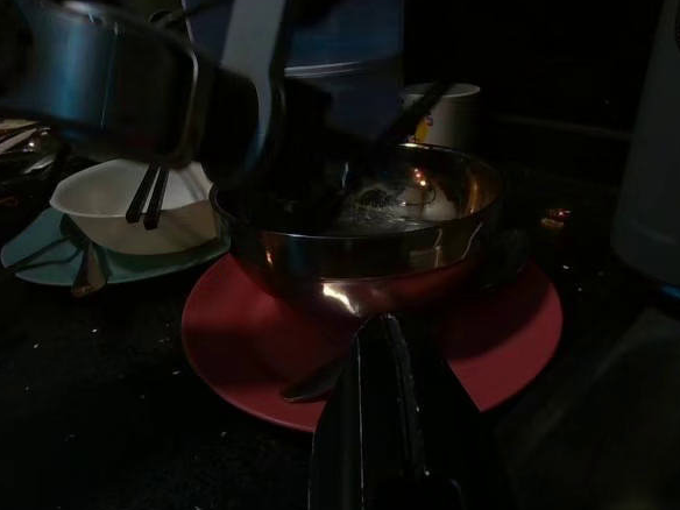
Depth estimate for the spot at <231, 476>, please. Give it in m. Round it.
It's about 0.20 m away.
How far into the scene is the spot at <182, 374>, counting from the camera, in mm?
254 mm.
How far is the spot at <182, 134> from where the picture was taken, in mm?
Close to 185 mm.
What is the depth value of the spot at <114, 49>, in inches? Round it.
Roughly 6 in.
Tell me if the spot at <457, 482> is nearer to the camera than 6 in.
Yes.
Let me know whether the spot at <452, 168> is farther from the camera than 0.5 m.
No.
